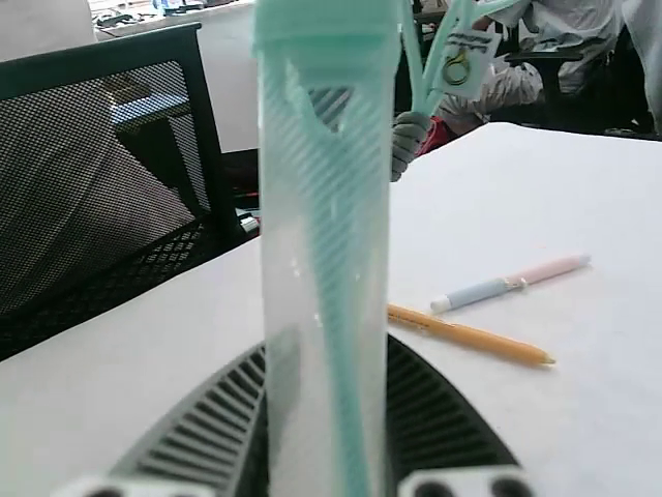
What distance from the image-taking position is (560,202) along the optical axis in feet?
1.583

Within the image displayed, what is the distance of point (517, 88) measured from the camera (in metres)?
1.817

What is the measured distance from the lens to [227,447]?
0.113 meters

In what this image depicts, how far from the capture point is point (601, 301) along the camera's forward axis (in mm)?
343

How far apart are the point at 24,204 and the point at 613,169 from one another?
2.452 feet

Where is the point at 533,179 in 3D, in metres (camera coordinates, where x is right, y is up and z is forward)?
(0.232, 0.079, 0.542)

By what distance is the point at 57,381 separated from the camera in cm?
40.3

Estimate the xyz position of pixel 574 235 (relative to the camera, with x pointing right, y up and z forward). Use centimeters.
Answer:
(21.9, 1.1, 42.4)

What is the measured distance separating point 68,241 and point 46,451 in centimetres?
43.1

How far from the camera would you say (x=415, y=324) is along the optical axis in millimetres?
364

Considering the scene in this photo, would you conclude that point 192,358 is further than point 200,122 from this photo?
No

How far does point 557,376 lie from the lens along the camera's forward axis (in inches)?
11.57

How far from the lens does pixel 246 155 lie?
145.7 cm

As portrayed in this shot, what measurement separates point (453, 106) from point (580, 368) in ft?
6.035

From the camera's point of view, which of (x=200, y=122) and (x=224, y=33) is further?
(x=224, y=33)

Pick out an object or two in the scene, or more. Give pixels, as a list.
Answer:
- pouch [326, 207]

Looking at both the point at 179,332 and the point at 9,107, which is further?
the point at 9,107

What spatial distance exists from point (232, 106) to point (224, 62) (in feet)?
0.654
